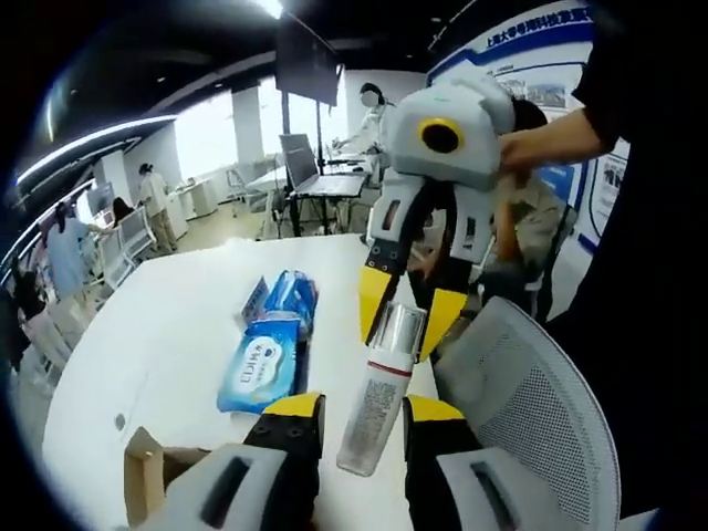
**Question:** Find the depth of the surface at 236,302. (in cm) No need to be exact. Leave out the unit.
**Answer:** 49

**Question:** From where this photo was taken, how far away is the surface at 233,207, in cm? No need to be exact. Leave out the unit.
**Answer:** 349

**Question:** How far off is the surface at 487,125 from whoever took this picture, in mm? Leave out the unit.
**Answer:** 93

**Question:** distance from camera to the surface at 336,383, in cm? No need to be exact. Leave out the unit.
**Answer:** 33

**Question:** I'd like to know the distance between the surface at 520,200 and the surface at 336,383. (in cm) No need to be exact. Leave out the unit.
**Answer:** 80

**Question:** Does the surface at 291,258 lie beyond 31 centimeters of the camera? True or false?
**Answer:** true

